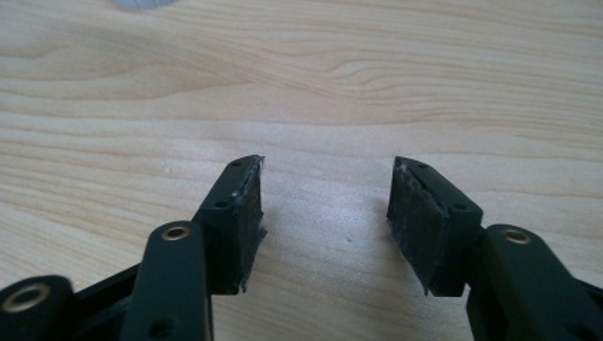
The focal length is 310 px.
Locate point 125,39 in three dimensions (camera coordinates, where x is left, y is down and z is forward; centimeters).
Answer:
(9.4, -7.1, 16.5)

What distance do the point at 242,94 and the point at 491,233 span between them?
113 mm

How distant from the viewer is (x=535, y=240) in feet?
0.206

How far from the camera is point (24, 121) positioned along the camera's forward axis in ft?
0.458

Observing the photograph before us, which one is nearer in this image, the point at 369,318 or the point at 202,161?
the point at 369,318

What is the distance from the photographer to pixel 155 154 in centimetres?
12.7

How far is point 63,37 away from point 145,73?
6.1cm

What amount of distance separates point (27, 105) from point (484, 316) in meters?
0.194

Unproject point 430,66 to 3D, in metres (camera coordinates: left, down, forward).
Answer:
(-0.061, -0.049, 0.146)

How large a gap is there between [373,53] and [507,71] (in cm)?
6.2

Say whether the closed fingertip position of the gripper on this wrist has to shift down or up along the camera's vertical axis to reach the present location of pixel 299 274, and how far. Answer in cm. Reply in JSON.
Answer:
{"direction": "down", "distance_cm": 2.8}

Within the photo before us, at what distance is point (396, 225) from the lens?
0.106 m

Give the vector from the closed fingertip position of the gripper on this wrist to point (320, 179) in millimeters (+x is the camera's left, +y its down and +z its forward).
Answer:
(1, -3, 6)

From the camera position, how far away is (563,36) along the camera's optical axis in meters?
0.152

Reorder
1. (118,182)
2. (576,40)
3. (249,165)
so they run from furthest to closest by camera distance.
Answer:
(576,40), (118,182), (249,165)

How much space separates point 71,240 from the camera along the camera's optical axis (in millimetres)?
111

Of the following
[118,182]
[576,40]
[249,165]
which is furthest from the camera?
[576,40]

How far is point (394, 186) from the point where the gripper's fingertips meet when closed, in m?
0.027

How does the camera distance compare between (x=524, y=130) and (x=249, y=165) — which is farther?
(x=524, y=130)

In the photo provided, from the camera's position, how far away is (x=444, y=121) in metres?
0.130

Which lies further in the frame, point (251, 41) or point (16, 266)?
point (251, 41)

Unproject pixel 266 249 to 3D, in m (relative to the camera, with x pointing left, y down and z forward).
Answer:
(0.012, 0.027, 0.107)

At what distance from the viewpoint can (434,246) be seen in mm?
71

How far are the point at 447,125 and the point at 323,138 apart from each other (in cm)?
5.2

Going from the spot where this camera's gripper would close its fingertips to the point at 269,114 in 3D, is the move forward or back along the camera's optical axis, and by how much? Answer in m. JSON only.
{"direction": "forward", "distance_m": 0.023}

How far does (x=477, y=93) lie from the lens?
0.448 feet

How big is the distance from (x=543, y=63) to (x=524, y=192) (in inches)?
2.89
